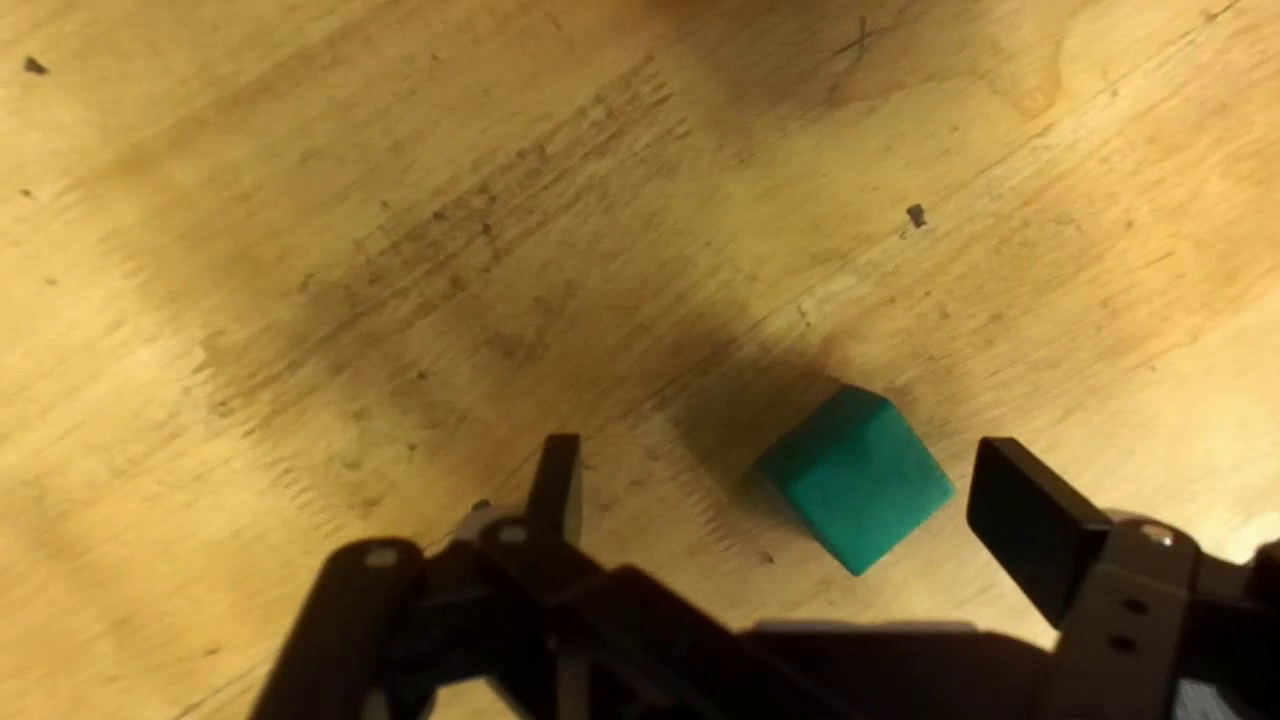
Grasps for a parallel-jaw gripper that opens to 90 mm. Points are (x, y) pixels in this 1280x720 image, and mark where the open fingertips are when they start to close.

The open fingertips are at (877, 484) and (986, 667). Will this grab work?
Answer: No

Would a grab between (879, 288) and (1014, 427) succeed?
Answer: No

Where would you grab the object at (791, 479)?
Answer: [[759, 540], [923, 399]]

